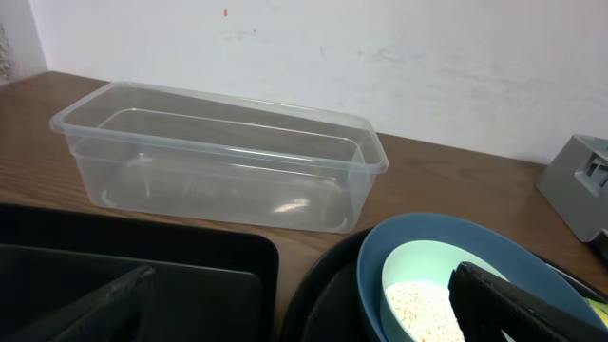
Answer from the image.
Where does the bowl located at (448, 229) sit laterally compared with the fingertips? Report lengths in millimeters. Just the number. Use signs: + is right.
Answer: 150
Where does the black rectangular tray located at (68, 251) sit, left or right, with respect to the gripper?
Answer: left
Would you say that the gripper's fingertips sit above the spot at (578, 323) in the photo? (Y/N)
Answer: Y
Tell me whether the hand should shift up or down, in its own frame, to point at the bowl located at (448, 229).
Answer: down
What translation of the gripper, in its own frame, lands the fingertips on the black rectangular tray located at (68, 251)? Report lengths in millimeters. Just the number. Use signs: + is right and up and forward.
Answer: -211, -111, 142
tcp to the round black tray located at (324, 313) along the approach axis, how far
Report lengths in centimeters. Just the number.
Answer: 11.2
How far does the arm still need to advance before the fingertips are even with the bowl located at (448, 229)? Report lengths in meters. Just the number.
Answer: 0.192
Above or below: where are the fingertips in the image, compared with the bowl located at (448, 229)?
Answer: below
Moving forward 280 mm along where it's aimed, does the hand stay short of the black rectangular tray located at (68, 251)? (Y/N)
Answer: N
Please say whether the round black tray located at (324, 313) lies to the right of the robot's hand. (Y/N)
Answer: Y
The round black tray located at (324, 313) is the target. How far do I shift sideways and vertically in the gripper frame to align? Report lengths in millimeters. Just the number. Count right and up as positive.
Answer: 16, -153
